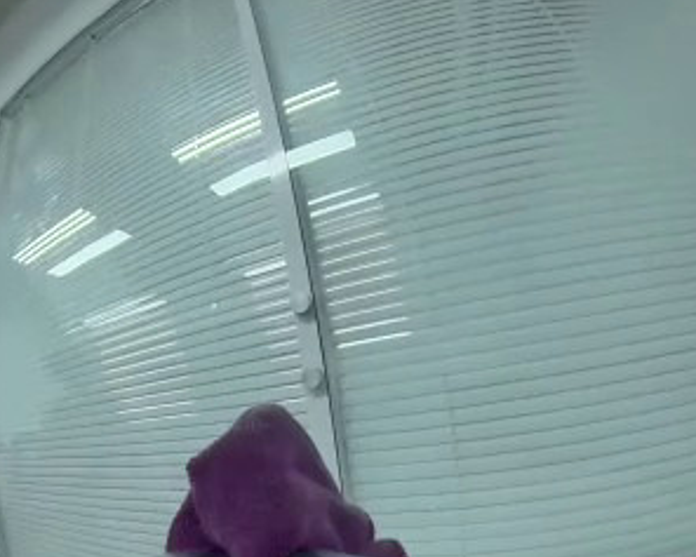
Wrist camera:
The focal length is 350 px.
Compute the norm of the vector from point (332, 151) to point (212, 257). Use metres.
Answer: 0.266 m
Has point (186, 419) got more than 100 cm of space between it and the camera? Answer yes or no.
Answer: no
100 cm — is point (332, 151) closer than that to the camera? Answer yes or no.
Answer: yes
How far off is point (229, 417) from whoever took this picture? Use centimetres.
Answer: 50.8 cm
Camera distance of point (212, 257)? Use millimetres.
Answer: 587 mm
